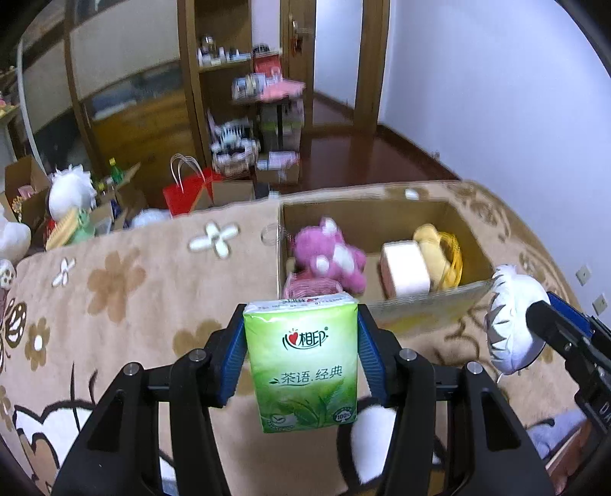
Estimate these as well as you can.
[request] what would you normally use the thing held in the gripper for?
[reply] wiping your hands or nose
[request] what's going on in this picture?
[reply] a black gripper is holding a small packet over a patterned blanket, with a box of soft toys behind it and a cluttered room in the background.
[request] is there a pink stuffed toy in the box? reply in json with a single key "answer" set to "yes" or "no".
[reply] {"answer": "yes"}
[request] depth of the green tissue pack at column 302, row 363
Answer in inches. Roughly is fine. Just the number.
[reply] 4
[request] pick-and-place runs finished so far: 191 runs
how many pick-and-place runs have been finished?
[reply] 191 runs
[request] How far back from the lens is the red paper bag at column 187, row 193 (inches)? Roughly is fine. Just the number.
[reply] 30
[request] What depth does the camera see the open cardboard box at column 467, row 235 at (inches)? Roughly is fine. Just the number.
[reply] 10
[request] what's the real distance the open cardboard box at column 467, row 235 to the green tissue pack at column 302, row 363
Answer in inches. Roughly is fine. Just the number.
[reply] 11
